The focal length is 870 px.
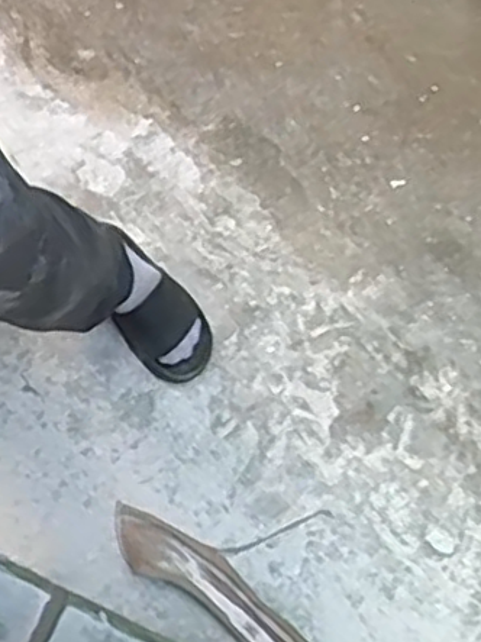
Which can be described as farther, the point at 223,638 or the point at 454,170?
the point at 454,170

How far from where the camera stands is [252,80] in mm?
1436

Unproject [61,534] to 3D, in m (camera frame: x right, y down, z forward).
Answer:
(-0.261, 0.310, 1.276)

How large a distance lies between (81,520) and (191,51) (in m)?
0.79

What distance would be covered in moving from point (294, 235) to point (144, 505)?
1.599 ft

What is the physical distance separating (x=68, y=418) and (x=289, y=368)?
348mm

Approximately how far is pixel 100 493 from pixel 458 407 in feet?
1.88

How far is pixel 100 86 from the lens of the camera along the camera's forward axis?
55.49 inches

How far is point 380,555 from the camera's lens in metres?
1.34

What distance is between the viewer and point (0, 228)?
2.024 ft

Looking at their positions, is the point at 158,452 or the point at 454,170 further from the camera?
the point at 454,170

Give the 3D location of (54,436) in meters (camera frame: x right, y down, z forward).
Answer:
(-0.279, 0.173, 1.299)

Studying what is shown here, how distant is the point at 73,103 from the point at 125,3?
0.20m

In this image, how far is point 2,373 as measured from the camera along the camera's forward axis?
1.30 metres

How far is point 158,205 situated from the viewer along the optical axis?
4.553 feet

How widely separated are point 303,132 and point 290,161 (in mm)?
54

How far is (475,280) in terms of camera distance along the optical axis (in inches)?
56.42

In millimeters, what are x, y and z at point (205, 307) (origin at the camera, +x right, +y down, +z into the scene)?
(-56, -21, 1360)

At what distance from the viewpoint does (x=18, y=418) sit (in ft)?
4.25

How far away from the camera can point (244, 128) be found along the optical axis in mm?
1430
